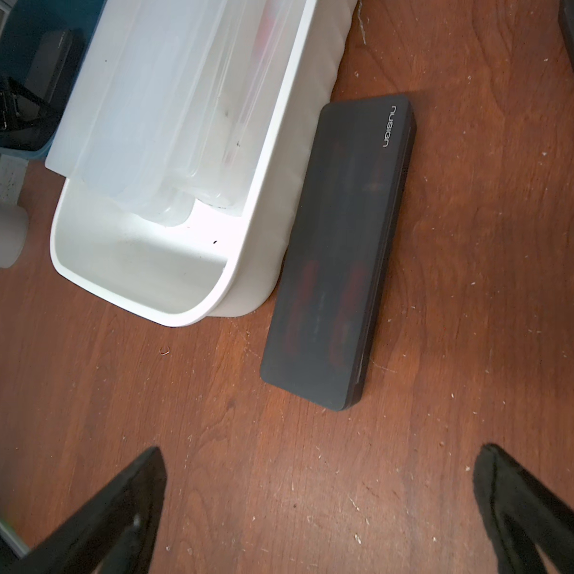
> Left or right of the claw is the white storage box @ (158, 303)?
left
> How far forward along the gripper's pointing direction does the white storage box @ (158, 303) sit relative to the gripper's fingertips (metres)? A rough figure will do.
0.14
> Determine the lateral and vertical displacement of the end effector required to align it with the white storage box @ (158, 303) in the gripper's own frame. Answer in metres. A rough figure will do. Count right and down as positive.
-0.12, 0.03
